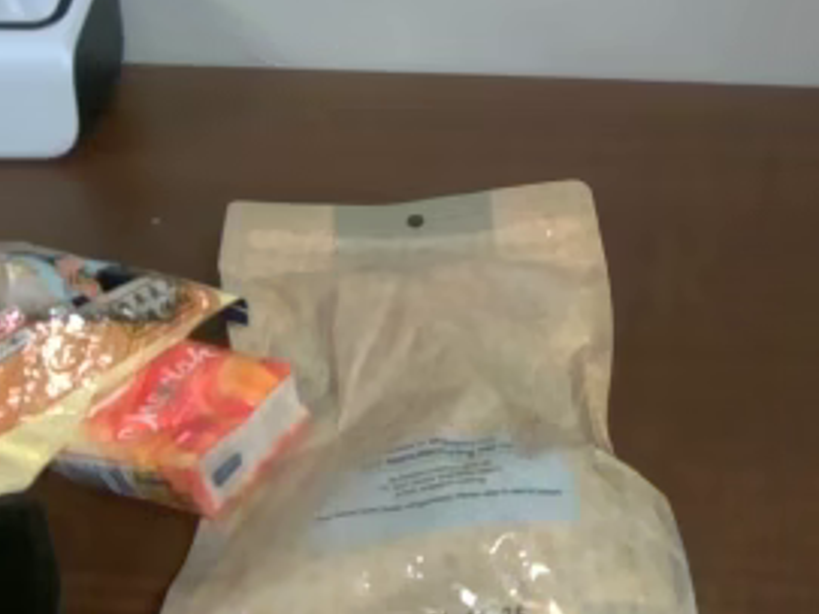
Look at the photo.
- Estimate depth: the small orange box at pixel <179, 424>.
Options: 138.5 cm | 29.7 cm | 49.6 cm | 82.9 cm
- 29.7 cm
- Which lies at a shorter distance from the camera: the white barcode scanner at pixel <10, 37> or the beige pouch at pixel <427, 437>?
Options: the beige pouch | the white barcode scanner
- the beige pouch
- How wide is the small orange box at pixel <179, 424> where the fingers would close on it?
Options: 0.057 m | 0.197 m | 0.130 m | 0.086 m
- 0.057 m
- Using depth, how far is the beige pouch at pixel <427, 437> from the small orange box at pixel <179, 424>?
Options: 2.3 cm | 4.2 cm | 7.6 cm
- 7.6 cm
